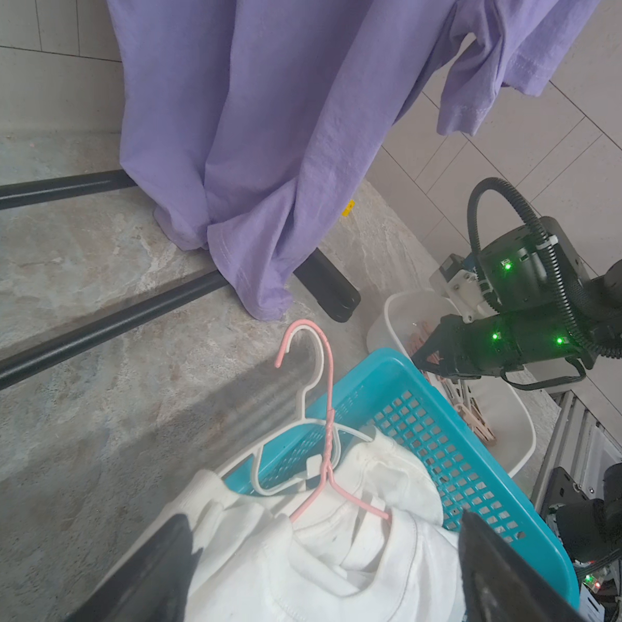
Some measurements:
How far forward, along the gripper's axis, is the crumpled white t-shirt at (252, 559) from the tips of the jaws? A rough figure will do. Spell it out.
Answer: Five centimetres.
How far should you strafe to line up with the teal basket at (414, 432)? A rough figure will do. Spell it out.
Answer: Right: nine centimetres.
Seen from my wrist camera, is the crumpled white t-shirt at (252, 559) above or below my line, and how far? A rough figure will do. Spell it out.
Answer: Down: nine centimetres.
